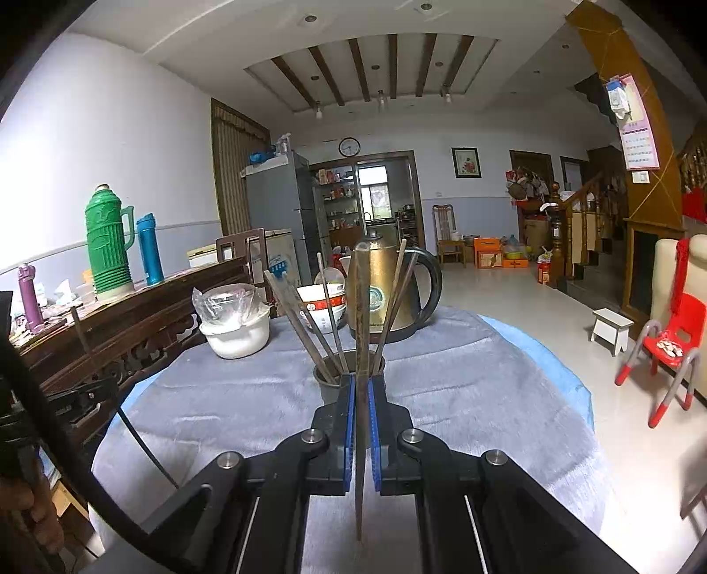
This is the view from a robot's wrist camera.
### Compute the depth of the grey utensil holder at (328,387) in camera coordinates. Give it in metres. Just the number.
0.269

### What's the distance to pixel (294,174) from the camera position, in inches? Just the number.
105.0

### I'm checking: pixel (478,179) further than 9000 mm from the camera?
No.

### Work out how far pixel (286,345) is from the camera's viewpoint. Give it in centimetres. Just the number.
61.9

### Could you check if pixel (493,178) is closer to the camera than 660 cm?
Yes.

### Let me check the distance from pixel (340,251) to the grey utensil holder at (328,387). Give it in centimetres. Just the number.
429.8

